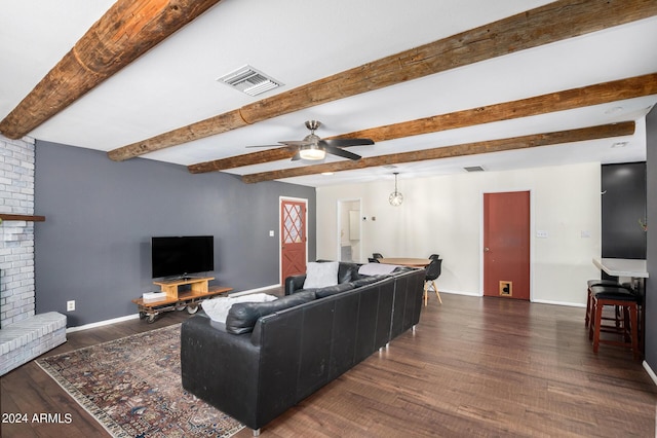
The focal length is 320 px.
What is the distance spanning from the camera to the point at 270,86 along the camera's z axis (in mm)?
2512

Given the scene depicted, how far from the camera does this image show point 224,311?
2.46 metres

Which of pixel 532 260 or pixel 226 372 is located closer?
pixel 226 372

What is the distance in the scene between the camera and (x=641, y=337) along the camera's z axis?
3.44 m

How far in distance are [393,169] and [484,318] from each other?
9.49 feet

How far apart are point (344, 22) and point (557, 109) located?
2176mm

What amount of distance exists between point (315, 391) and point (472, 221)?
16.6 ft

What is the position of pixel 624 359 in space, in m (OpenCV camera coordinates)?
(3.04, 1.44, 3.29)

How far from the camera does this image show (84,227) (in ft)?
14.2

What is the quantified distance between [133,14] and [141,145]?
9.51 ft

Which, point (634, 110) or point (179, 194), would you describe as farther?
point (179, 194)

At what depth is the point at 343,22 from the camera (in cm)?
175

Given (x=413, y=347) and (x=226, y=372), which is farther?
(x=413, y=347)

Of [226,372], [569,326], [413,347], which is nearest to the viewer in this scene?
[226,372]

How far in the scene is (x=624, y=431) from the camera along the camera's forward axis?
7.11 feet

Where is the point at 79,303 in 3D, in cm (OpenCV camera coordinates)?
(-333, 113, 429)

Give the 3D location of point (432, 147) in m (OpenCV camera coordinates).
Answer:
(1.48, -1.01, 4.55)

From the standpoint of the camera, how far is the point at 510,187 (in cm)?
608

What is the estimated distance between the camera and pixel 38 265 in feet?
12.9

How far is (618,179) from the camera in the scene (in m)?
5.35

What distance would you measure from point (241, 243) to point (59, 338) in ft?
10.8

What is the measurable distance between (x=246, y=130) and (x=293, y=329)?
2.34m

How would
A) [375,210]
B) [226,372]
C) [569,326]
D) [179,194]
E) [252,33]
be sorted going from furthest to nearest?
[375,210] > [179,194] > [569,326] > [226,372] > [252,33]
